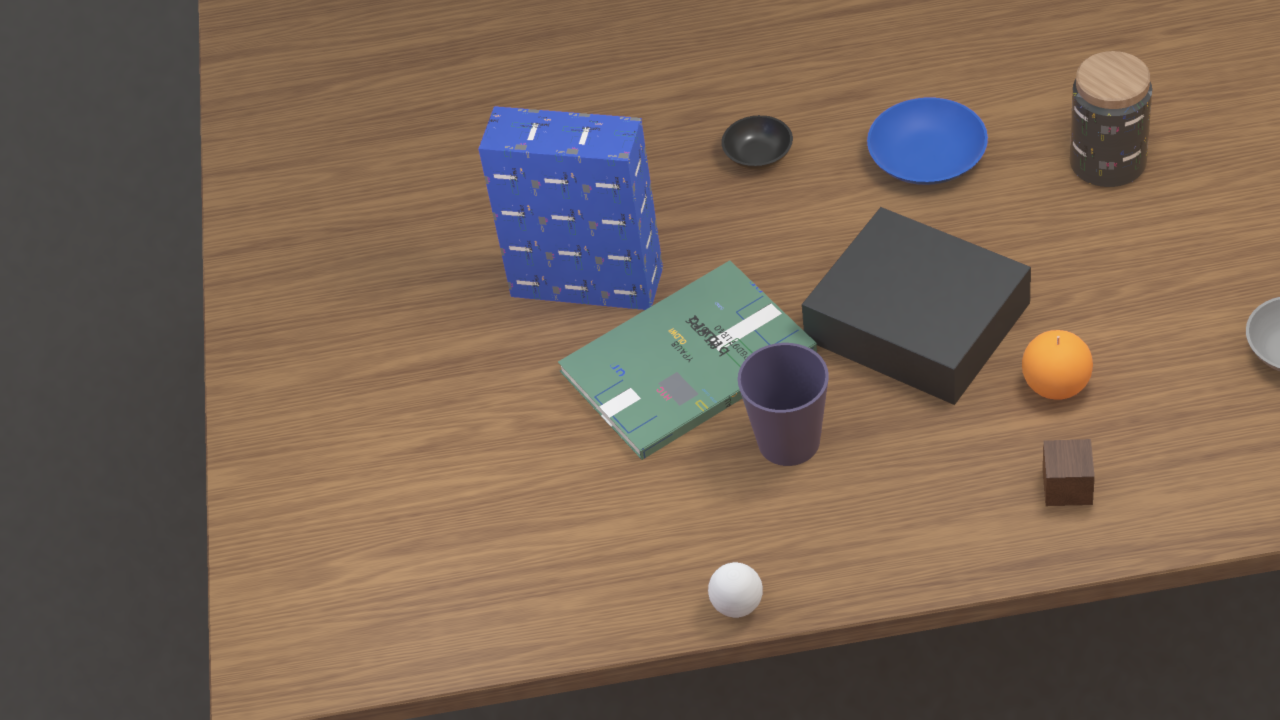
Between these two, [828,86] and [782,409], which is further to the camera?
[828,86]

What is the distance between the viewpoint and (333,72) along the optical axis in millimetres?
2777

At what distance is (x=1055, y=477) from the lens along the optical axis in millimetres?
2238

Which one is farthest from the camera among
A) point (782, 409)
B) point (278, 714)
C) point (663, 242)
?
point (663, 242)

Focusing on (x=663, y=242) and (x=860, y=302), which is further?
(x=663, y=242)

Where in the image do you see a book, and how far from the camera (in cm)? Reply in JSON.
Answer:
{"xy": [679, 358], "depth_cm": 242.0}

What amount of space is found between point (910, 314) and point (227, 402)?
0.701 meters

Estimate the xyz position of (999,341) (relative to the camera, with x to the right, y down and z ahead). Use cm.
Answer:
(35.9, -1.8, 240.2)

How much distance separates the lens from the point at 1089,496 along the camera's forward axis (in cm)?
225.8

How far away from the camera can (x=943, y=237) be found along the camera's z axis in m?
2.433

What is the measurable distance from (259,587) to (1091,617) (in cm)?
114.1

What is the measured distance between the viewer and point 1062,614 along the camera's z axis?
2.979 metres

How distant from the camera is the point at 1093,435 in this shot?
7.614 ft

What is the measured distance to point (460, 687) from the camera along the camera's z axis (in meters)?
2.210

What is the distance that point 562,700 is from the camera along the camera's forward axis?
2.975m

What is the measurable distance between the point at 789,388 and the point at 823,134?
39.8 cm

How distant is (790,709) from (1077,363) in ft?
2.582

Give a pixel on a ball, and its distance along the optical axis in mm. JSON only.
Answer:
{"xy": [735, 590], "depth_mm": 2192}

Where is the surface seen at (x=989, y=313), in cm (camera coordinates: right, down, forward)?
(34.3, -4.6, 236.1)
